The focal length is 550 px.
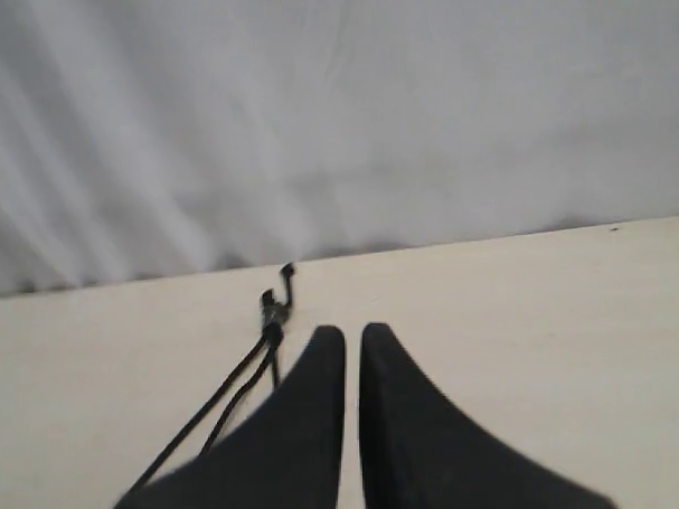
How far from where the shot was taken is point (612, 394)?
0.46 m

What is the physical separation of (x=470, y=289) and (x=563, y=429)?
0.634 feet

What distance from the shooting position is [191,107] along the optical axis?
2.004 feet

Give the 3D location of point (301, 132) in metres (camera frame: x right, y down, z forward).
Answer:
(-0.043, -0.138, 0.616)

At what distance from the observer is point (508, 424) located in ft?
1.50

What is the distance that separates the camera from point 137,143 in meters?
0.65

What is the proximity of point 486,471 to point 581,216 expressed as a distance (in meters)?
0.64

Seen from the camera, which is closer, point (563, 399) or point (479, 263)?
point (563, 399)

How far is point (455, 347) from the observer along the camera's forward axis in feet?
1.77

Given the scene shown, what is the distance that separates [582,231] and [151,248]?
547mm

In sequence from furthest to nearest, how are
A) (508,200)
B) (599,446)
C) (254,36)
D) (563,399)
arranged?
(508,200), (254,36), (563,399), (599,446)

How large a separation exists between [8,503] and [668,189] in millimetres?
730

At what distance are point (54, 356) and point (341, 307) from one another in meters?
0.35

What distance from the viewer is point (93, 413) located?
57.5 centimetres

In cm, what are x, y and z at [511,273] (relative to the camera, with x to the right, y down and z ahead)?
(18.9, 2.1, 61.1)

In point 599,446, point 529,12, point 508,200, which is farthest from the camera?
point 508,200

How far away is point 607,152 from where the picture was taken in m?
0.59

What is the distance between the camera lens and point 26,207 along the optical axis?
0.72m

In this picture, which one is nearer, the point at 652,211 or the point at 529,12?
the point at 529,12

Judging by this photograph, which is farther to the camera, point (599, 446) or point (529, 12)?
point (529, 12)

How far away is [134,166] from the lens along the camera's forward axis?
66.8 centimetres

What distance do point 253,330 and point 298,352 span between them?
0.246ft

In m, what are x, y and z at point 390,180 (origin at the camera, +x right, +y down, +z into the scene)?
(0.060, -0.087, 0.644)
